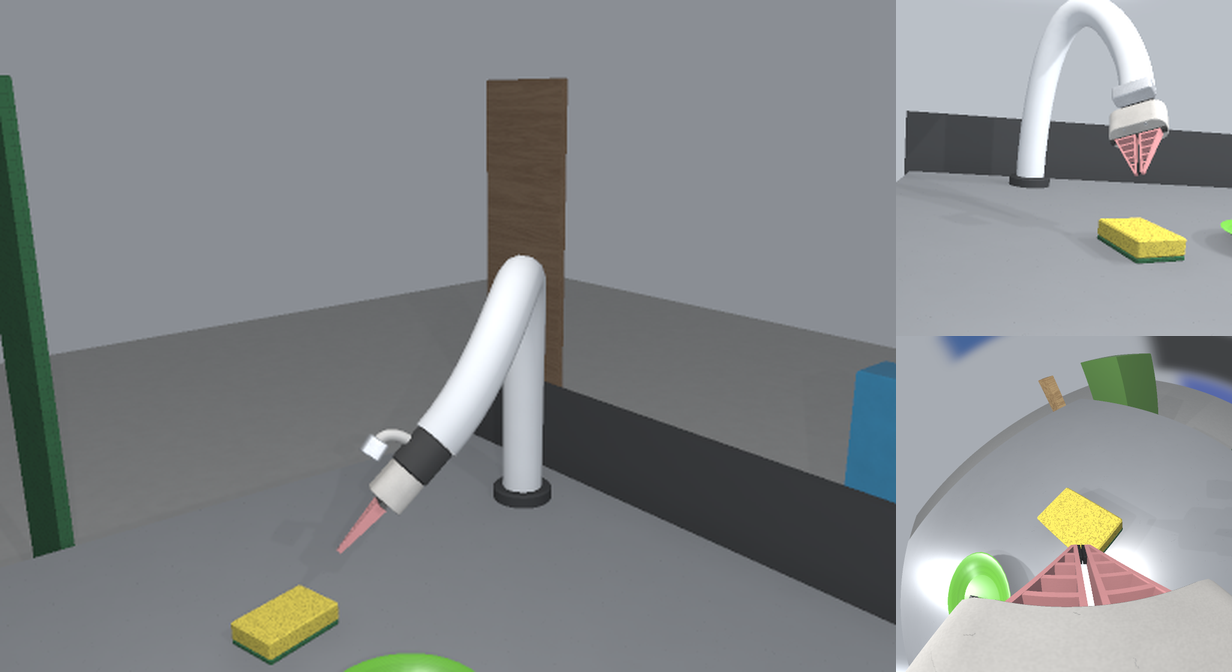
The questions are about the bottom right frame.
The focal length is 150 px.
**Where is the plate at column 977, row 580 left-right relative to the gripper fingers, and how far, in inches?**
left: 6.9

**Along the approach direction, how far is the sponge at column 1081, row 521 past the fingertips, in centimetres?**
8.6

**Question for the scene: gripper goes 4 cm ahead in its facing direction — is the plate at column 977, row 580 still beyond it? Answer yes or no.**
yes

